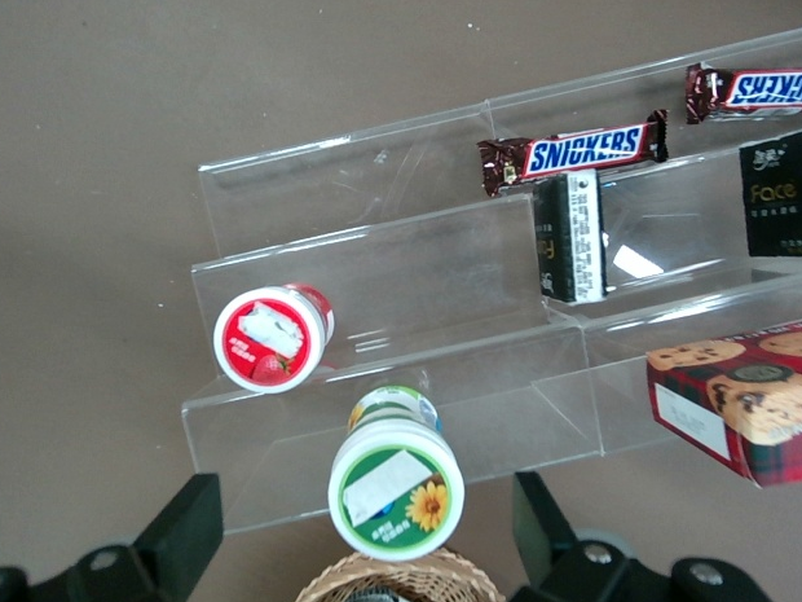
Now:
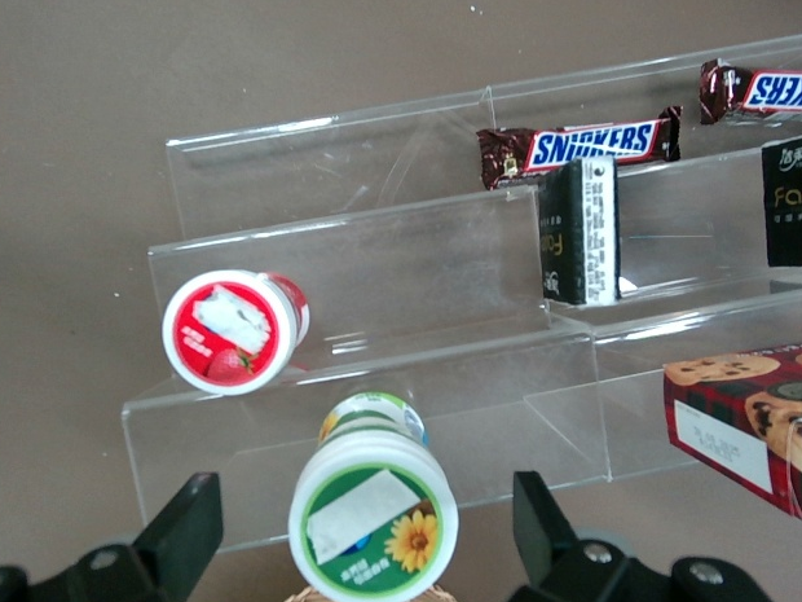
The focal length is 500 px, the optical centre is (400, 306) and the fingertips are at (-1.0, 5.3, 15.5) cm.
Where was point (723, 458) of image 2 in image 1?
[693, 432]
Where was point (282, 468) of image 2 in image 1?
[318, 452]
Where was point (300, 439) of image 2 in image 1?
[332, 427]
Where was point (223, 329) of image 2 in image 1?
[263, 338]
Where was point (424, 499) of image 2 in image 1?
[436, 472]
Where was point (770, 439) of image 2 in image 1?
[725, 415]
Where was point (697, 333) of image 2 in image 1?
[679, 322]
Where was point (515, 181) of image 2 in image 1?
[514, 187]
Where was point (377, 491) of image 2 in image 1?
[397, 467]
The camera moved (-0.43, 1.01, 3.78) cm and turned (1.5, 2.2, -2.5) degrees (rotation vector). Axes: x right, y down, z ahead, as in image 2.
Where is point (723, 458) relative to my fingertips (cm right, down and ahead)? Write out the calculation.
Same point in image 1: (693, 432)
Lens distortion: small
Corrected for the turn = (693, 432) rotated by (-1.5, -2.2, 2.5) degrees = (664, 455)
Parallax in x = 664 - 723 = -59 px
Pixels from centre = 664 - 400 = 264 px
Depth = (focal length × move right - pixels from centre × move ahead) / parallax = (500 × (-0.43) - 264 × 3.78) / (-59) = (-215 - 997.92) / (-59) = -1212.92 / (-59) = 20.6 cm
Right of the camera ≈ 13.5 cm
Down from the camera ≈ 6.3 cm
From the fingertips = (right, down, depth) - fingertips = (13.5, 6.3, 20.6) - (-1.0, 5.3, 15.5) = (14.5, 1.0, 5.1) cm
Is that point where the fingertips would close? no
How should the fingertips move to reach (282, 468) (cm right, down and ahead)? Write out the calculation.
Same point in image 1: (318, 452)
Lens distortion: small
Corrected for the turn = (318, 452) rotated by (-1.5, -2.2, 2.5) degrees = (291, 463)
Parallax in x = 291 - 282 = 9 px, too small to triangulate
Depth by eye ≈ 24.2 cm
Right of the camera = (x - centre x) × depth / focal length = (282 - 400) × 24.2 / 500 = -5.7 cm
Down from the camera = (y - centre y) × depth / focal length = (468 - 306) × 24.2 / 500 = 7.8 cm
From the fingertips = (right, down, depth) - fingertips = (-5.7, 7.8, 24.2) - (-1.0, 5.3, 15.5) = (-4.7, 2.5, 8.7) cm
Is that point where the fingertips would close? no
